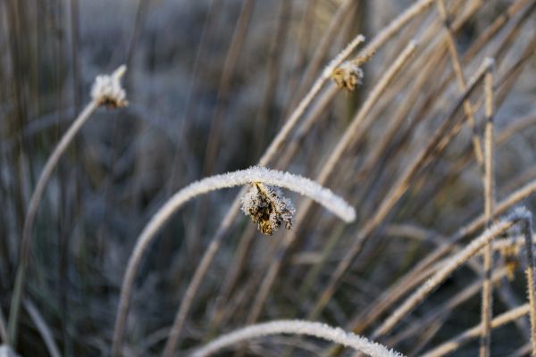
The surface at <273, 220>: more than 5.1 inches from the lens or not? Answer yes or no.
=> Yes.
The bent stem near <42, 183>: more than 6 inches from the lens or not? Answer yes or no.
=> Yes.
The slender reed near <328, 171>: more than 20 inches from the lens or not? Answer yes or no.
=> No.
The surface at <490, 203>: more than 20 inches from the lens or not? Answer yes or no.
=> No.
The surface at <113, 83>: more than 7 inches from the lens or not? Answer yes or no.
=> Yes.
